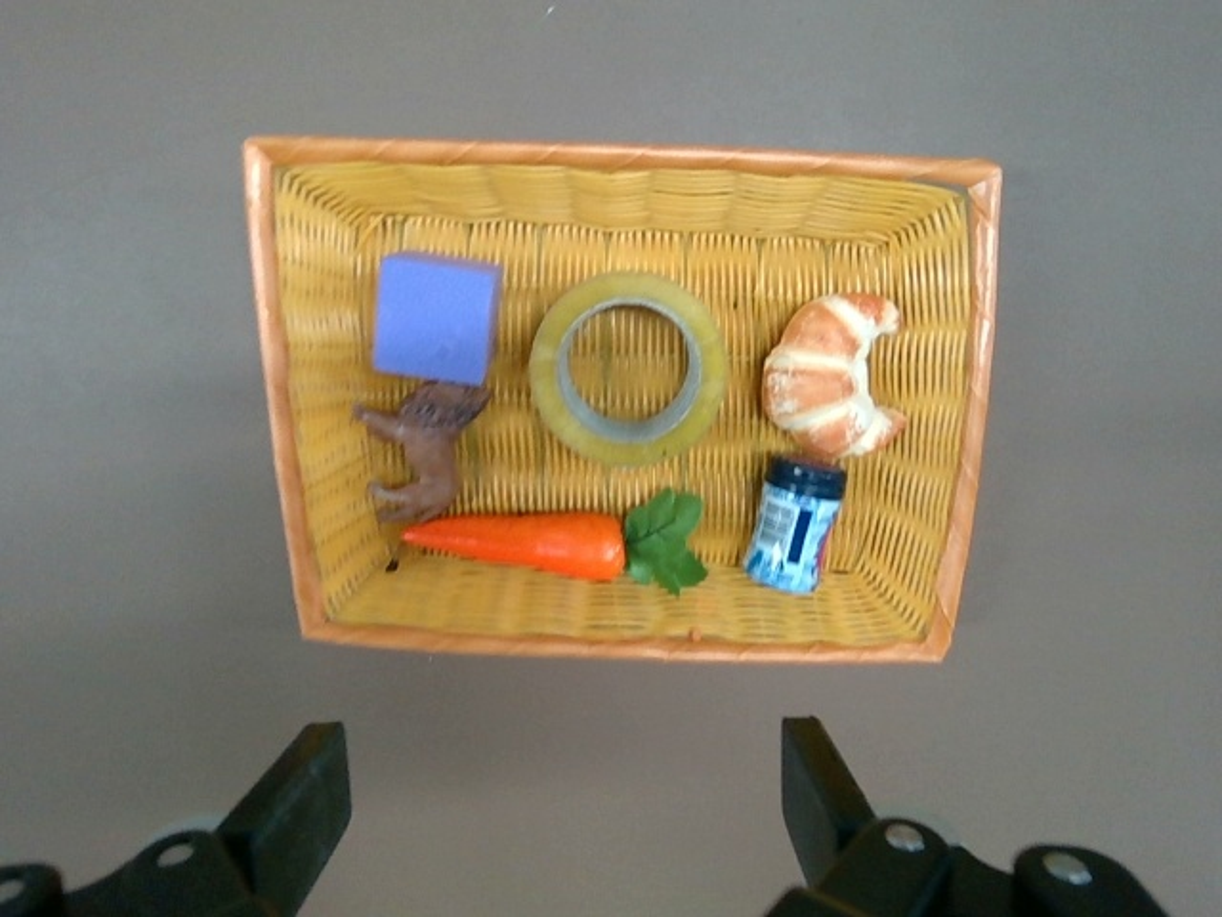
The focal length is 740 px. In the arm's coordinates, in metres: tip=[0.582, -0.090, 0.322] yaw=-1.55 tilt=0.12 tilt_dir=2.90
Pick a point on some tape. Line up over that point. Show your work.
Tape: pixel (613, 440)
Where the gripper would land: (606, 456)
Offset right in the image: about 0.004 m
Offset up in the image: about 0.010 m
Image right, in the arm's axes = (cos(yaw), sin(yaw)) = (cos(-1.55), sin(-1.55)) = (0.021, -1.000)
Image up, in the arm's axes = (-sin(yaw), cos(yaw)) = (1.000, 0.021)
Move = offset right * image right + offset up * image up = 0.004 * (0.021, -1.000) + 0.010 * (1.000, 0.021) = (0.010, -0.004) m
New position = tip + move = (0.582, -0.090) + (0.010, -0.004) = (0.592, -0.094) m
Length of the move = sqrt(0.010^2 + (-0.004)^2) = 0.011 m
Lined up before moving (within 0.02 m)? 0.011 < 0.02, so yes
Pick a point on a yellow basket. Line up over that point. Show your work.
Yellow basket: pixel (760, 230)
Where the gripper would land: (606, 456)
Offset right in the image: about 0.091 m
Offset up in the image: about 0.128 m
Image right, in the arm's axes = (cos(yaw), sin(yaw)) = (cos(-1.55), sin(-1.55)) = (0.021, -1.000)
Image up, in the arm's axes = (-sin(yaw), cos(yaw)) = (1.000, 0.021)
Move = offset right * image right + offset up * image up = 0.091 * (0.021, -1.000) + 0.128 * (1.000, 0.021) = (0.130, -0.088) m
New position = tip + move = (0.582, -0.090) + (0.130, -0.088) = (0.712, -0.178) m
Length of the move = sqrt(0.130^2 + (-0.088)^2) = 0.157 m
Lined up before moving (within 0.02 m)? 0.157 >= 0.02, so no
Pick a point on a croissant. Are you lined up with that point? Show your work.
Croissant: pixel (816, 381)
Where the gripper would land: (606, 456)
Offset right in the image: about 0.119 m
Offset up in the image: about 0.044 m
Image right, in the arm's axes = (cos(yaw), sin(yaw)) = (cos(-1.55), sin(-1.55)) = (0.021, -1.000)
Image up, in the arm's axes = (-sin(yaw), cos(yaw)) = (1.000, 0.021)
Move = offset right * image right + offset up * image up = 0.119 * (0.021, -1.000) + 0.044 * (1.000, 0.021) = (0.046, -0.118) m
New position = tip + move = (0.582, -0.090) + (0.046, -0.118) = (0.628, -0.208) m
Length of the move = sqrt(0.046^2 + (-0.118)^2) = 0.127 m
Lined up (within 0.02 m)? 0.127 >= 0.02, so no
